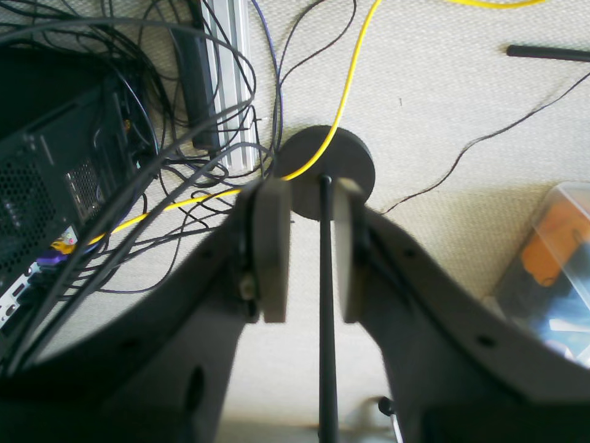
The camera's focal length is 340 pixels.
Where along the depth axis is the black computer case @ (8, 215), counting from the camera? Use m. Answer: The black computer case @ (8, 215) sits about 0.380 meters away.
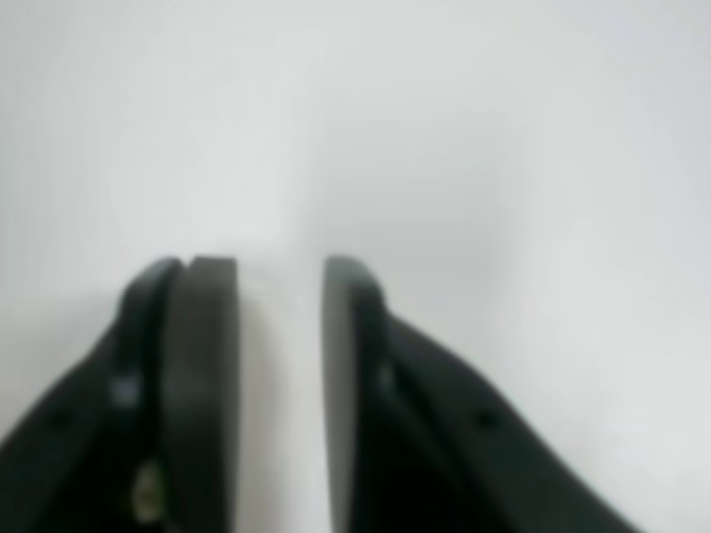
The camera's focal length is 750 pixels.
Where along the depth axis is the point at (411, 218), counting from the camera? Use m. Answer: The point at (411, 218) sits about 0.171 meters away.
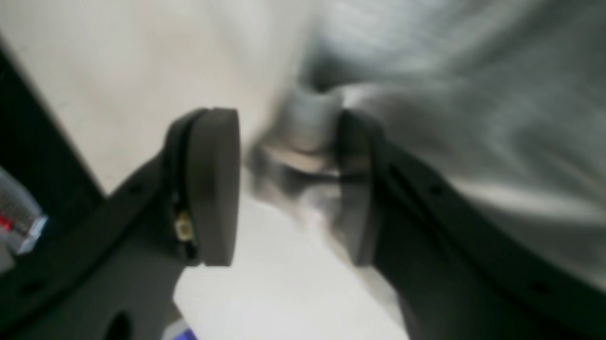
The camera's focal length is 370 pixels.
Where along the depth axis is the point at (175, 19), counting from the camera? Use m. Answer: The point at (175, 19) sits about 0.189 meters away.
